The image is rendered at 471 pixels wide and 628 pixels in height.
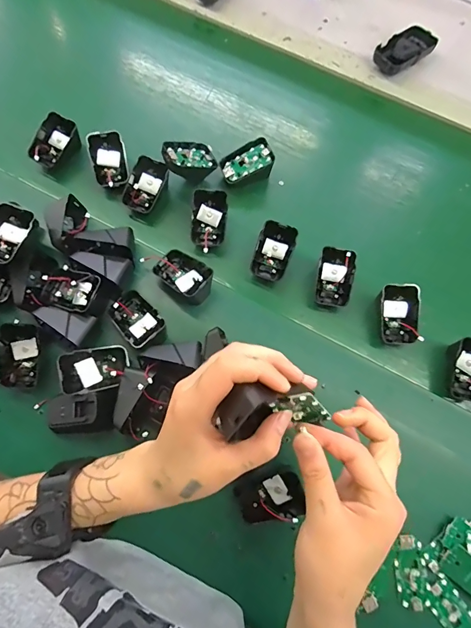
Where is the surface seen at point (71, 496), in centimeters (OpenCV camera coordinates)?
(-12.6, 14.1, 29.2)

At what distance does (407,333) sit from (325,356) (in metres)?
0.100

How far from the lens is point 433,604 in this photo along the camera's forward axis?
14.55 inches

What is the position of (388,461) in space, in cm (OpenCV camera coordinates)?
(11.0, 10.6, 27.2)

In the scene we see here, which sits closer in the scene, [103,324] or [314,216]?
[103,324]

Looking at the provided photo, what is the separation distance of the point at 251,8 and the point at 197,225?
436mm

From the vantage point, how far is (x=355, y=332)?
464 millimetres

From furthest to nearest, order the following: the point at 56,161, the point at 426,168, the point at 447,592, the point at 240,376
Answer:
the point at 426,168
the point at 56,161
the point at 447,592
the point at 240,376

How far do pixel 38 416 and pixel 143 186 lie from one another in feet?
0.995

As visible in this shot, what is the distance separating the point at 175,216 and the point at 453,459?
1.471 feet

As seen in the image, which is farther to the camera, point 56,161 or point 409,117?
point 409,117

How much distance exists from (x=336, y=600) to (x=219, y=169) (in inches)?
18.36

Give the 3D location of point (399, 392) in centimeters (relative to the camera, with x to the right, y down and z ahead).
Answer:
(18.8, 9.0, 43.4)

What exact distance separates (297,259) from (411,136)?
27.5cm

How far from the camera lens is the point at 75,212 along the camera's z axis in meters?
0.472

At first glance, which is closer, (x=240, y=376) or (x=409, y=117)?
(x=240, y=376)

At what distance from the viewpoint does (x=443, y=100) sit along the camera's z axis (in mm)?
586

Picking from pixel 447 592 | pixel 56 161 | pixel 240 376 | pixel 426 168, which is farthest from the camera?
pixel 426 168

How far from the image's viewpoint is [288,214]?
1.714 ft

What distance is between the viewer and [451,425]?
0.425 metres

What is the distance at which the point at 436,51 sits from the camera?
615 mm

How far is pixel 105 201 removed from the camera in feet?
1.678

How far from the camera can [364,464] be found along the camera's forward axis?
256mm
